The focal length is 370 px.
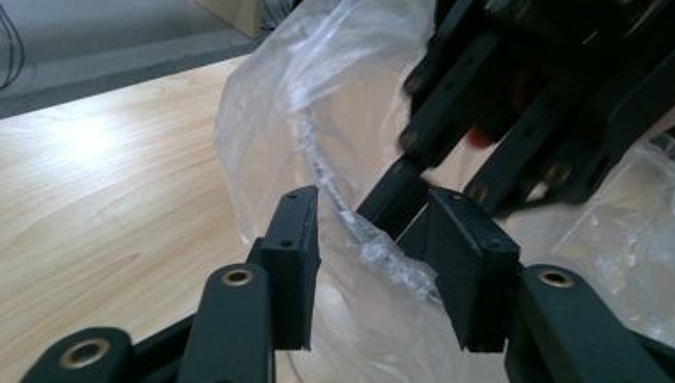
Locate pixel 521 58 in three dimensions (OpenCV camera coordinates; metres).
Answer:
(0.068, -0.049, 0.135)

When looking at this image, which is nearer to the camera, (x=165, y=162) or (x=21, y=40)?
(x=165, y=162)

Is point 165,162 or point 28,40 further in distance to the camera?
point 28,40

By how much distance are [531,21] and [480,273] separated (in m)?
0.088

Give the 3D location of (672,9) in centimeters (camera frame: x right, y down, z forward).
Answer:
(8.5, -4.6, 9.3)

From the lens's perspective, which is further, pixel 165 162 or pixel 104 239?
pixel 165 162

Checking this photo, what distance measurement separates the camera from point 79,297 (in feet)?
0.738

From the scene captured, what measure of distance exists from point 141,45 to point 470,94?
185.6 centimetres

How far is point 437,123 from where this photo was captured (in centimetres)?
13.8

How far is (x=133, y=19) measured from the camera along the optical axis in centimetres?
177.2

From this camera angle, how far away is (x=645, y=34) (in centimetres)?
9.6

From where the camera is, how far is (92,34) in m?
1.607

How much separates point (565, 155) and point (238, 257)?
0.724 feet

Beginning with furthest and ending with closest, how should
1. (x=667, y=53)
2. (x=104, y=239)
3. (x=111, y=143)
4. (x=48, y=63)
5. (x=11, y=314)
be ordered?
(x=48, y=63) → (x=111, y=143) → (x=104, y=239) → (x=11, y=314) → (x=667, y=53)

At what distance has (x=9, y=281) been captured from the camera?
0.223 m

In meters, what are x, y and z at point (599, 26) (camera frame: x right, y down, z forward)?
(0.073, -0.046, 0.102)

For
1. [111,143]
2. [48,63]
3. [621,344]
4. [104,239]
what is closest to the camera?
[621,344]

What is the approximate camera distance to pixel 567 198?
105mm

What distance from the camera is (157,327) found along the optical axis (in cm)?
22.2

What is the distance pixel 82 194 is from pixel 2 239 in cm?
5.4

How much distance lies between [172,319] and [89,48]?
1731 mm

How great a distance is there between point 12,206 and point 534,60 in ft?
1.079

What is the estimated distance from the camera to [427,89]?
0.484ft
